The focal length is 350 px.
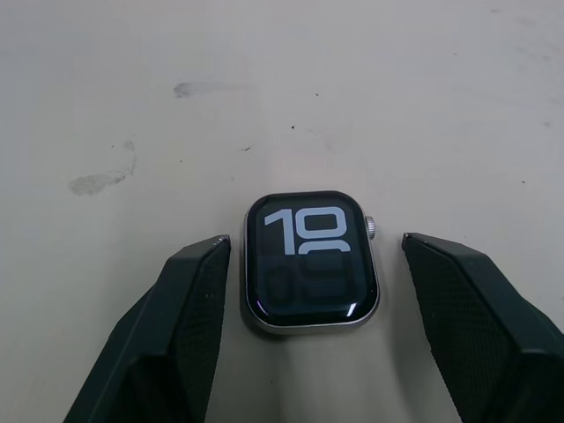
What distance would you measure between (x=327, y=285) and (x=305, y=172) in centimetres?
4.5

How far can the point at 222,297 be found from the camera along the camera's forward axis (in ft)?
0.300

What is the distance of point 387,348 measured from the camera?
92 millimetres

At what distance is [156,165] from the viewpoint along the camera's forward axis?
0.409 feet

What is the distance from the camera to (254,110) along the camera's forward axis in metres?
0.138

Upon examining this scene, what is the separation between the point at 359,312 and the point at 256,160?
0.064 m

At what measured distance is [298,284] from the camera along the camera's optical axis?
0.092m

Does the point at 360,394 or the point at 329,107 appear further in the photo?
the point at 329,107

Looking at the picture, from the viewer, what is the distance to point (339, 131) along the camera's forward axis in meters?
0.133

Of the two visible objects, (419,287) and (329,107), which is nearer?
(419,287)

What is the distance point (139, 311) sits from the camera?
6.6cm

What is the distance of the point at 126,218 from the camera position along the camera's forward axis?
11.4 cm

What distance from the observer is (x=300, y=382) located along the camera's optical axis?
89mm

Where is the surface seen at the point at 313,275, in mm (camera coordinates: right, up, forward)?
(8, -17, 93)

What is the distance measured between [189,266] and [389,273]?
58 millimetres

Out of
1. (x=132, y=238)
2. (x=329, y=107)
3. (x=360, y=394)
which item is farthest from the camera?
(x=329, y=107)

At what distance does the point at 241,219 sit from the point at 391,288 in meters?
0.050

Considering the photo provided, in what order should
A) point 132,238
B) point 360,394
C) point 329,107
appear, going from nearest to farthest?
point 360,394, point 132,238, point 329,107

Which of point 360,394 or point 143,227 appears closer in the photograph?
point 360,394

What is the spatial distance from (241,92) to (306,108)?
2.8 cm

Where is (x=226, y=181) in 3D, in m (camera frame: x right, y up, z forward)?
(-0.020, 0.010, 0.121)

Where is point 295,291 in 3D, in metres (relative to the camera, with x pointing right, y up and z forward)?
(0.003, -0.021, 0.091)

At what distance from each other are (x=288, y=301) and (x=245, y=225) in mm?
27
